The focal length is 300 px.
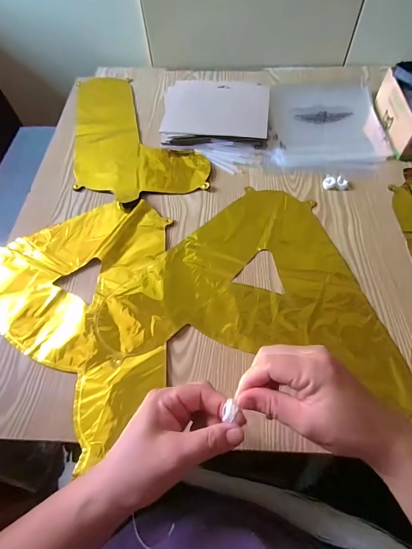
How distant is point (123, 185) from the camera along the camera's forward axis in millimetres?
550

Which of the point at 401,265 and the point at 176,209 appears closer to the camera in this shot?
the point at 401,265

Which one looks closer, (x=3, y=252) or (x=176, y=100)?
(x=3, y=252)

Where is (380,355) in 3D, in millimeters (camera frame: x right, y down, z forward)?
(216, 101, 378)

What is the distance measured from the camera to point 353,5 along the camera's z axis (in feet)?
2.136

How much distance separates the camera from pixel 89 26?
101.9 cm

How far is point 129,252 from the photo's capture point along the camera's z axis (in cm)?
47.4

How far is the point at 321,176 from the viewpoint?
545 mm

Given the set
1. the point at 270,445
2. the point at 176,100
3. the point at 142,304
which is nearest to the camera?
the point at 270,445

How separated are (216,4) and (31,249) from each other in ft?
2.077

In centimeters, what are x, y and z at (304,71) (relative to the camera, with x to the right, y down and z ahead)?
(24.0, -49.9, 74.6)

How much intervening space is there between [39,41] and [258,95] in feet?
2.603

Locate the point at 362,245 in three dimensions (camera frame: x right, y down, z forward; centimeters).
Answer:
(24.2, -4.5, 47.0)

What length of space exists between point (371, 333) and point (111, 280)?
1.197ft

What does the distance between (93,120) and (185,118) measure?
20.3 cm

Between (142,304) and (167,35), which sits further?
(167,35)

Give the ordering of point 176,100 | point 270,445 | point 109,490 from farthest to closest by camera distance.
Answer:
point 176,100 > point 270,445 > point 109,490

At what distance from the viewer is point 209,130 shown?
609 millimetres

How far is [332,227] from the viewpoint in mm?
490

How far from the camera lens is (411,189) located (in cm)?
51.0

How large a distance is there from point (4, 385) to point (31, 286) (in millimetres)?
139

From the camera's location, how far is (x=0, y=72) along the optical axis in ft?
2.962

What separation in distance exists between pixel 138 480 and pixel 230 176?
18.94 inches
